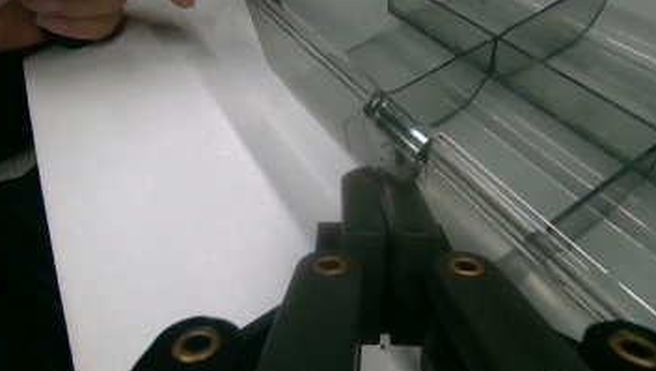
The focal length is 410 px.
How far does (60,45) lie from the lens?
0.748 ft

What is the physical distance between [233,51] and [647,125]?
172 millimetres

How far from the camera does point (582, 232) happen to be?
113 millimetres

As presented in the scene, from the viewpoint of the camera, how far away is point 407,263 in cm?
7.6

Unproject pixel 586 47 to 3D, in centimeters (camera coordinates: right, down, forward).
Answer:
(10.4, -5.6, 15.9)

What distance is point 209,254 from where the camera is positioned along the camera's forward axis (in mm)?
131

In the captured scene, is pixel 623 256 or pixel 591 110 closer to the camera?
pixel 623 256

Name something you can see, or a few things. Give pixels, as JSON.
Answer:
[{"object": "small latch", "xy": [396, 142]}]

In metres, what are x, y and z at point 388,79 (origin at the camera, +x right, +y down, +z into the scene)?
(0.025, -0.044, 0.166)

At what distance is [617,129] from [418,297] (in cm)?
10.5

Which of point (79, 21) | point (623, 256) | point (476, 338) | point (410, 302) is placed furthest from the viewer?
point (79, 21)

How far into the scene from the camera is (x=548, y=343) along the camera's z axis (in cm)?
5.2

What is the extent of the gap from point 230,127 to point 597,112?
0.14m

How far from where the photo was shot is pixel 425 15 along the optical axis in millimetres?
159

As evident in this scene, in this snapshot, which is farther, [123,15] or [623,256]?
[123,15]

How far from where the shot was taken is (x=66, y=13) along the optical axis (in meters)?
0.21

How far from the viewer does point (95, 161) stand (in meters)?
0.17

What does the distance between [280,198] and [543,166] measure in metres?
0.09
